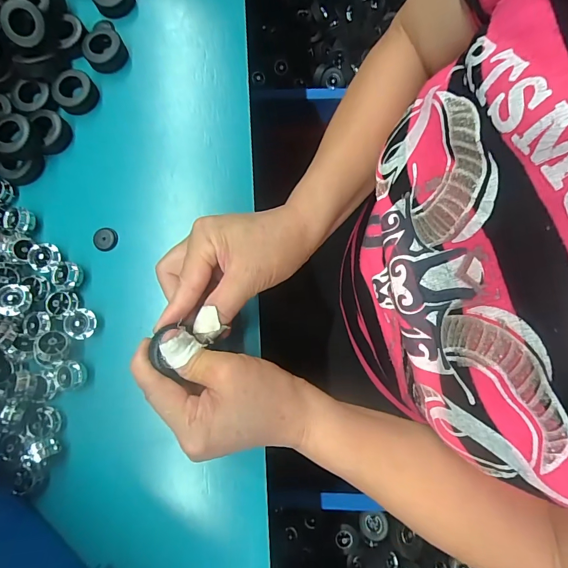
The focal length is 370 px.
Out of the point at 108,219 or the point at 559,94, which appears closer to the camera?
the point at 559,94

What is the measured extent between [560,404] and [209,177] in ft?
0.969

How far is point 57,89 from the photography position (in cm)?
34.8

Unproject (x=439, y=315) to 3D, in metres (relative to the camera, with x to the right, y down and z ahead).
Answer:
(0.095, 0.020, 0.227)

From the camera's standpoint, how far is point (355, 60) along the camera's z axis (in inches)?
22.00

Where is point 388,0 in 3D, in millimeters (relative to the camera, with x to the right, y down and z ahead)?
(165, -447, 585)

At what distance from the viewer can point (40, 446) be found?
0.286 m

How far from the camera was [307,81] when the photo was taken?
23.37 inches

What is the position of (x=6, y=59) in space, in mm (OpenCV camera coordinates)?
(-264, -214, 349)

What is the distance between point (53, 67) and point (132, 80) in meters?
0.072

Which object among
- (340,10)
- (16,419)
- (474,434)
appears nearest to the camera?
(474,434)

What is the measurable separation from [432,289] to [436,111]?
102 mm

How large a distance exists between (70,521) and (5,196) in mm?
288

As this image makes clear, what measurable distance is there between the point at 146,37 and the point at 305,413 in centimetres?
39.0

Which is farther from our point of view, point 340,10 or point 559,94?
point 340,10

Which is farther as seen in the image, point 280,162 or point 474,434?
point 280,162

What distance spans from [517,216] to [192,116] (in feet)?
0.946

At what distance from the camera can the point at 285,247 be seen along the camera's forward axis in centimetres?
26.0

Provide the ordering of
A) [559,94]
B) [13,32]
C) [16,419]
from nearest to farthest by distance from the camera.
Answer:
[559,94]
[16,419]
[13,32]

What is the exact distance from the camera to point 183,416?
0.227 metres

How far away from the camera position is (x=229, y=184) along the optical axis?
1.087 feet

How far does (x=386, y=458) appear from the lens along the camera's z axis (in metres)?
0.238

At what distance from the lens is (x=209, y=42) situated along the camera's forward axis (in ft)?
1.187
